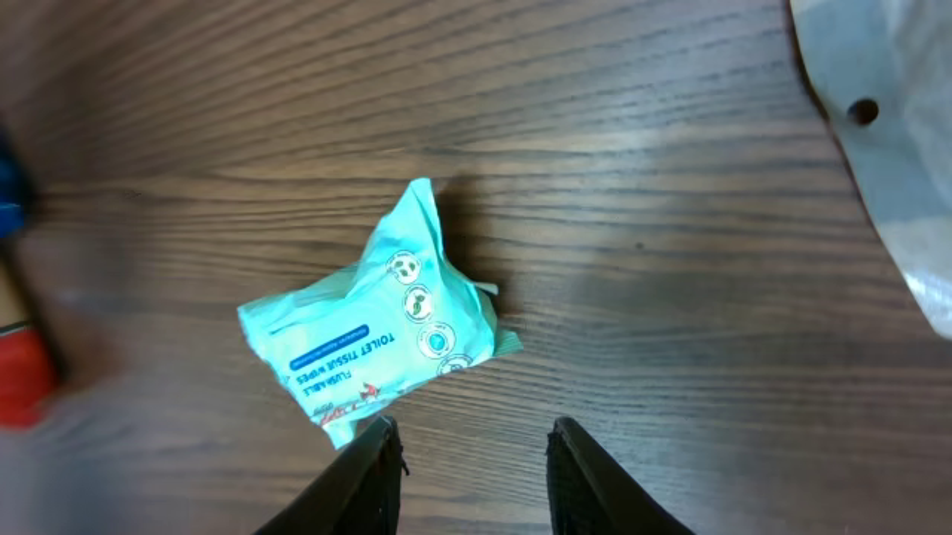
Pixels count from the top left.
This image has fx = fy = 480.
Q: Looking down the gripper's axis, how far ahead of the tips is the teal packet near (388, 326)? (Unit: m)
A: Approximately 0.086 m.
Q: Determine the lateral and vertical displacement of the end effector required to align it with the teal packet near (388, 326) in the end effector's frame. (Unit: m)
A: Left by 0.032 m and down by 0.026 m.
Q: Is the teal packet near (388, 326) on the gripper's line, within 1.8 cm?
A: no
